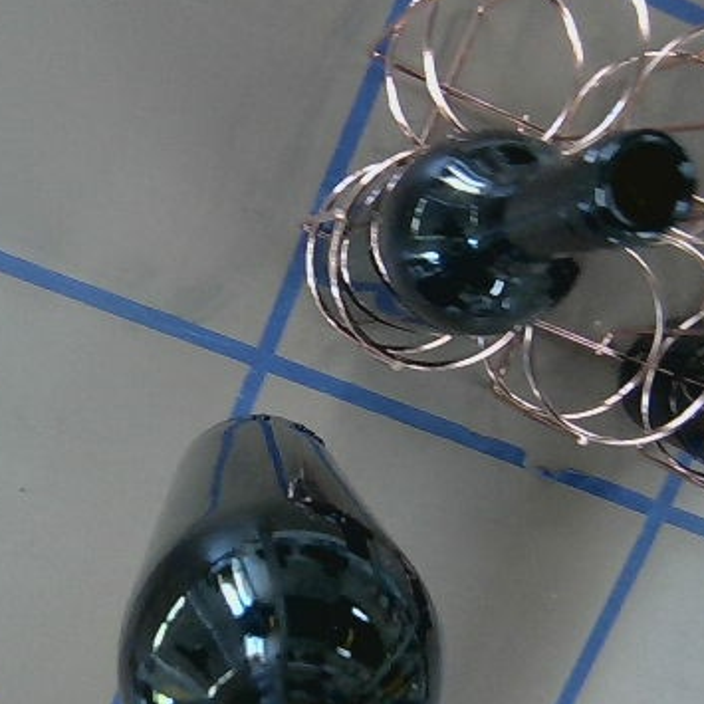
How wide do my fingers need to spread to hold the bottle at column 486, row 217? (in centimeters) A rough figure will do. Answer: Close to 6 centimeters.
